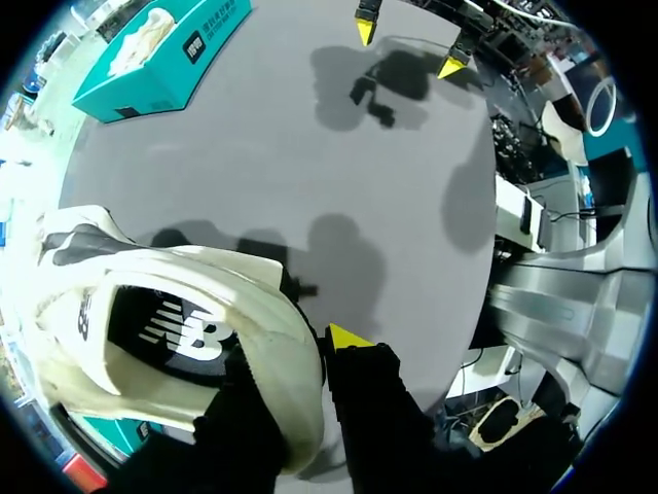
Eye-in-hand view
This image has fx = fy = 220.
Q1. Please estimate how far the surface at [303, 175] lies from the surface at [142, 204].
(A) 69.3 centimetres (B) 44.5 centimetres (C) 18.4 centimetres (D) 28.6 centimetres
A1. D

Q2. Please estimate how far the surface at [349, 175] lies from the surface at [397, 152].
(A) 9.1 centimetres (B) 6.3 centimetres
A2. A

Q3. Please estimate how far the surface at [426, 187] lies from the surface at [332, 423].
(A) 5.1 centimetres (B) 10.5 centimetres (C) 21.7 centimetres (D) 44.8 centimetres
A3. D

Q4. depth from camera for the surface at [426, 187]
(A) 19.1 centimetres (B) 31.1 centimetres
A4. B

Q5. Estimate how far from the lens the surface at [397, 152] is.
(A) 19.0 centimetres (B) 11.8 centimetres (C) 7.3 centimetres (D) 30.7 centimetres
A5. D

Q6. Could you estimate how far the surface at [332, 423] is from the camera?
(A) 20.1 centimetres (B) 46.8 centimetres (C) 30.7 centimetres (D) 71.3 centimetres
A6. C

